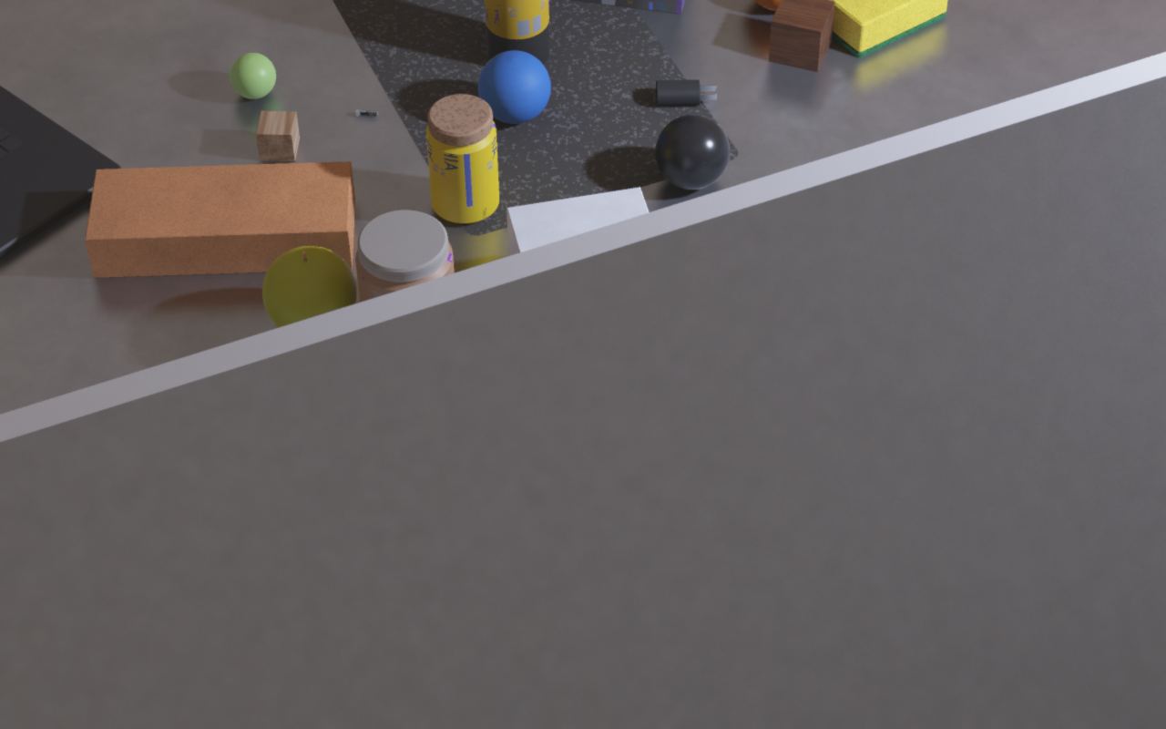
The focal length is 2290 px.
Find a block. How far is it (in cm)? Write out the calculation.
Position in the image: (802, 33)
Endpoints: (771, 31), (831, 36)
Apparent span = √((831 − 771)² + (36 − 31)²) = 60 px
True span ≈ 5.7 cm
Depth = focal length × true span / apparent span = 2290 × 5.7 / 60 = 217.6 cm
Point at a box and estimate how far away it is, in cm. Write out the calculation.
Position in the image: (217, 217)
Endpoints: (88, 223), (354, 215)
Apparent span = √((354 − 88)² + (223 − 215)²) = 266 px
True span ≈ 22.8 cm
Depth = focal length × true span / apparent span = 2290 × 22.8 / 266 = 196.3 cm
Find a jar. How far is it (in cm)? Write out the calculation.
Position in the image: (463, 159)
Endpoints: (459, 94), (465, 222)
Apparent span = √((465 − 459)² + (222 − 94)²) = 128 px
True span ≈ 11.4 cm
Depth = focal length × true span / apparent span = 2290 × 11.4 / 128 = 204.0 cm
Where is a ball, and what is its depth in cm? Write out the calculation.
Position in the image: (252, 76)
Endpoints: (236, 59), (268, 91)
Apparent span = √((268 − 236)² + (91 − 59)²) = 45 px
True span ≈ 4.1 cm
Depth = focal length × true span / apparent span = 2290 × 4.1 / 45 = 208.6 cm
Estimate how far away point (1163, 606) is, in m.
1.940
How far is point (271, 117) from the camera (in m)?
2.077
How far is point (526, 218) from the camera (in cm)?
189.7
